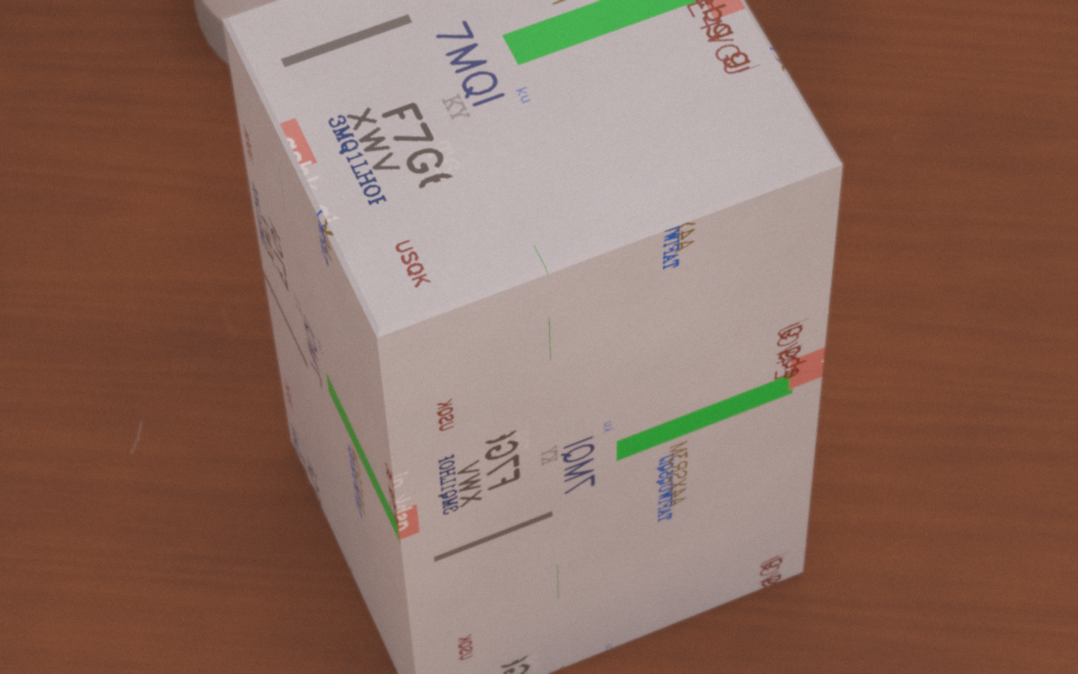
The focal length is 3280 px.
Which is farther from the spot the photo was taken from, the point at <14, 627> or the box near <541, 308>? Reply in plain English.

Between the point at <14, 627> and the box near <541, 308>, the object deeper in the scene is the point at <14, 627>.

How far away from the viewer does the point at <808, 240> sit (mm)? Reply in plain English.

Along the camera's viewing axis, the point at <808, 240> is 518 mm out.

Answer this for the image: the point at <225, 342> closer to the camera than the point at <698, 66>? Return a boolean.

False

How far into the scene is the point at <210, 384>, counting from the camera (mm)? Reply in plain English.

The camera is separated from the point at <210, 384> by 640 mm.

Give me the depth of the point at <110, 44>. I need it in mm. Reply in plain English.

Seen from the camera, the point at <110, 44> lies at a depth of 686 mm.

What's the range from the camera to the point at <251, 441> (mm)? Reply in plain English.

Seen from the camera, the point at <251, 441> lies at a depth of 632 mm.

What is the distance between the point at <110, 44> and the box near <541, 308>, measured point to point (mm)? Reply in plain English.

The direct distance between the point at <110, 44> and the box near <541, 308> works out to 213 mm.

